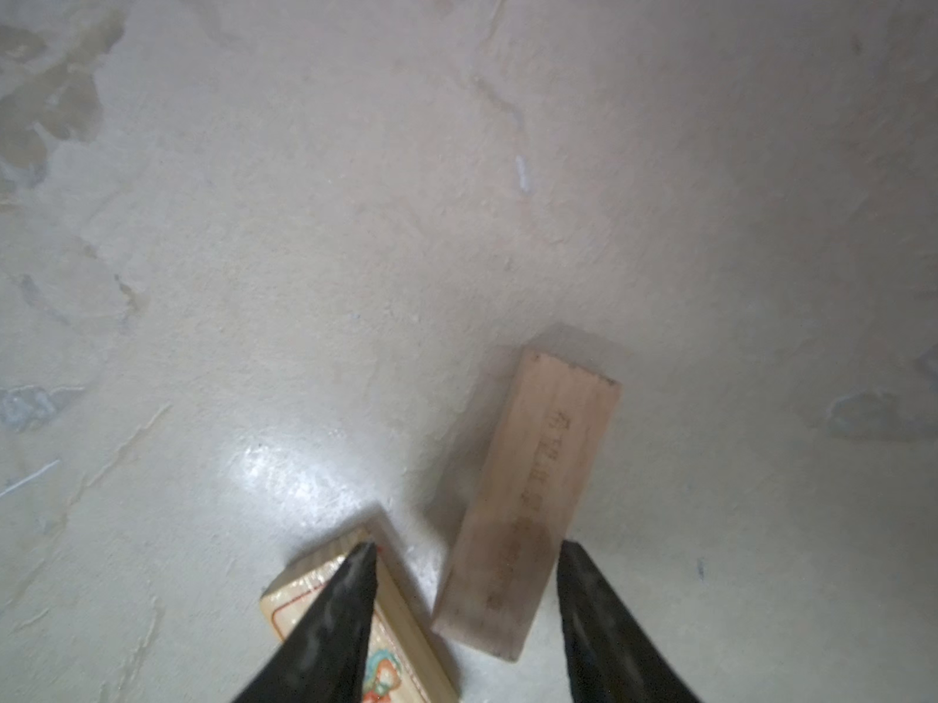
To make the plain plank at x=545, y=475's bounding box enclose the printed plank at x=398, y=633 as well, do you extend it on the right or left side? left
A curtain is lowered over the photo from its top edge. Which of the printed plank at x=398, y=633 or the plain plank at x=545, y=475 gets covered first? the plain plank
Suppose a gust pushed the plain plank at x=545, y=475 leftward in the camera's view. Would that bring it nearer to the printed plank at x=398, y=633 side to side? yes
